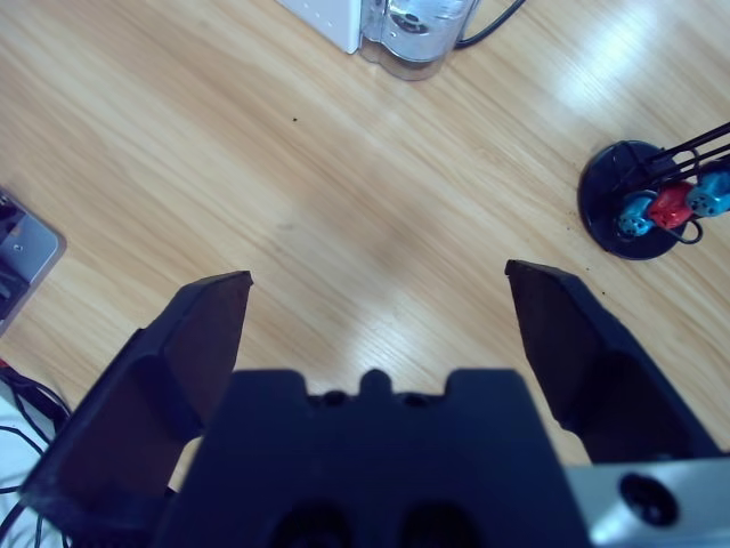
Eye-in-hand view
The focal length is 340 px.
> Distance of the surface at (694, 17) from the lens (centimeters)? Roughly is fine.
About 33 cm from the camera.
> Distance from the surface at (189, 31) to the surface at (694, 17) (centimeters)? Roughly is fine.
That's roughly 50 cm.
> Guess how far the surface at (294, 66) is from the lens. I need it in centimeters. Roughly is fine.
About 29 cm.
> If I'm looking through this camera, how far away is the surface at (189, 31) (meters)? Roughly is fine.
Around 0.28 m.
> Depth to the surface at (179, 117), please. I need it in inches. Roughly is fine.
Around 11 in.
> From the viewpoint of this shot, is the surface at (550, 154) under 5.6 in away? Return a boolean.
false
